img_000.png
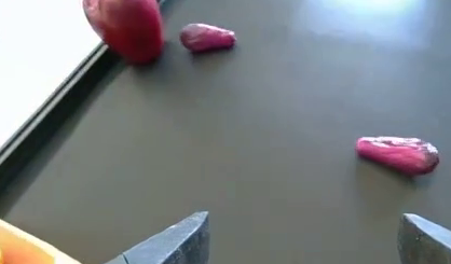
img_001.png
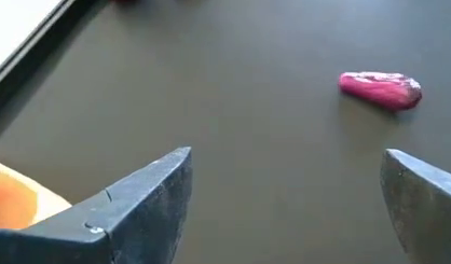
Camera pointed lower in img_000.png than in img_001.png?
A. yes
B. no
B

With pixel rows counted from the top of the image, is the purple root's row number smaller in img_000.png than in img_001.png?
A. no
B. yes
A

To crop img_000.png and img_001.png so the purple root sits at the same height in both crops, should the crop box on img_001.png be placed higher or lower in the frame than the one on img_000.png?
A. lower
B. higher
B

